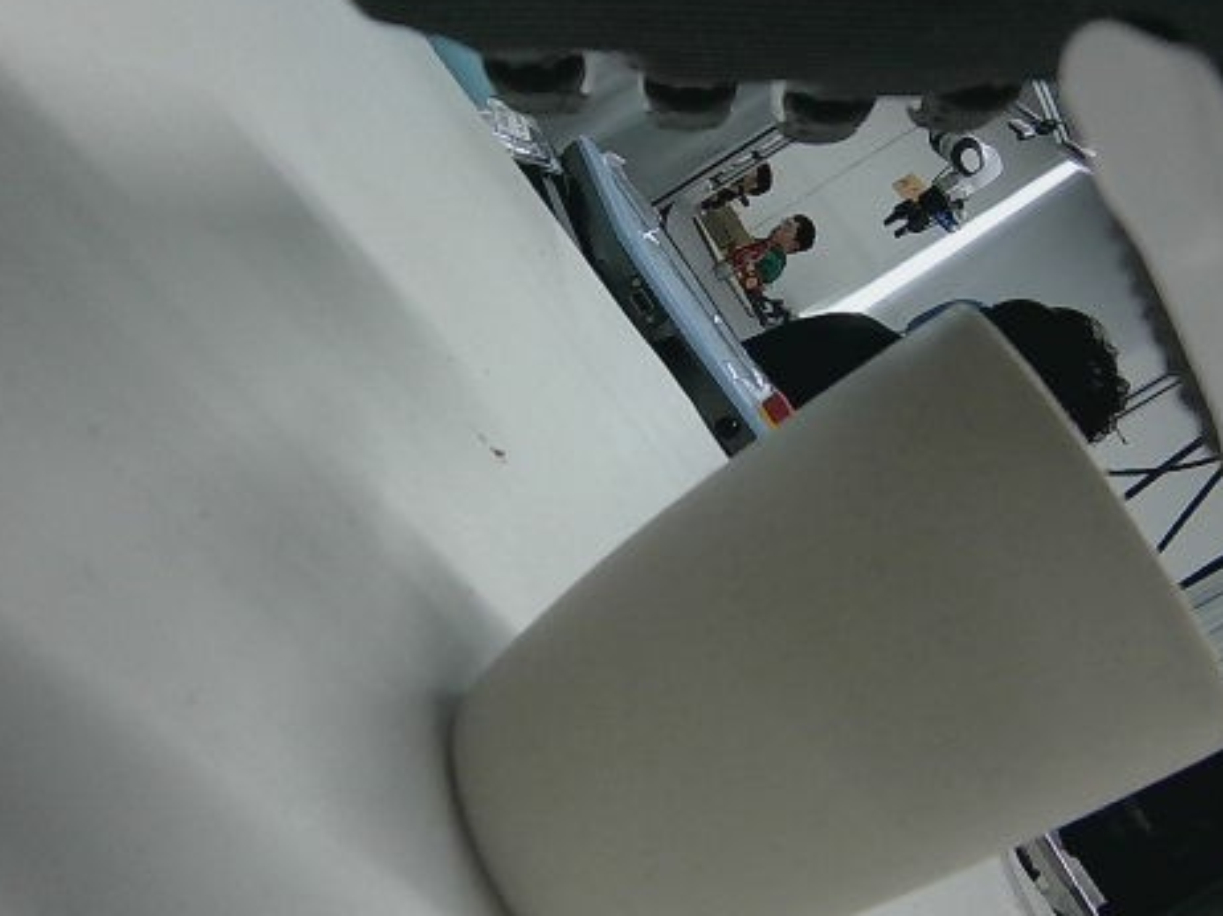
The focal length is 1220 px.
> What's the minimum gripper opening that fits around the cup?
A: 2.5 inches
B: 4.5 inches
A
